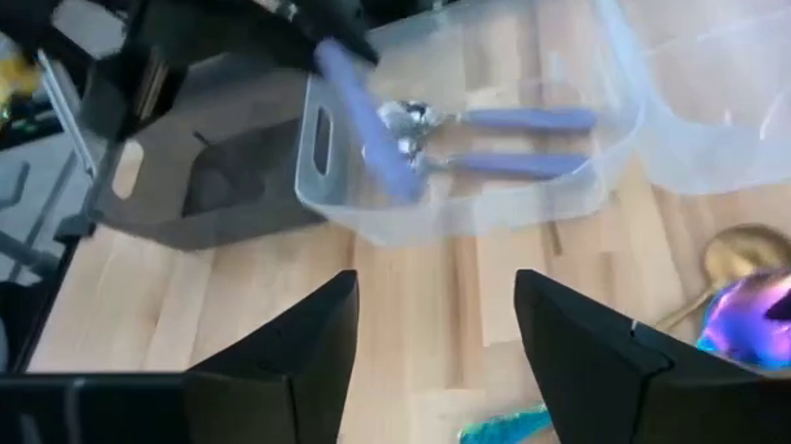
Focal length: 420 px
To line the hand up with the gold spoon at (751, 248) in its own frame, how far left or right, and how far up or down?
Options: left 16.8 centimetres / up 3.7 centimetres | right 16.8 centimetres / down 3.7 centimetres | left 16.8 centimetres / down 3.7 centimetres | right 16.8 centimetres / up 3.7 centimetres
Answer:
right 16.8 centimetres / down 3.7 centimetres
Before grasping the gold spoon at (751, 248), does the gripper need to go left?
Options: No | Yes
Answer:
No
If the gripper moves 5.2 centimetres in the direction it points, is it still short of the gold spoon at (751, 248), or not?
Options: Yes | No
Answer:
Yes
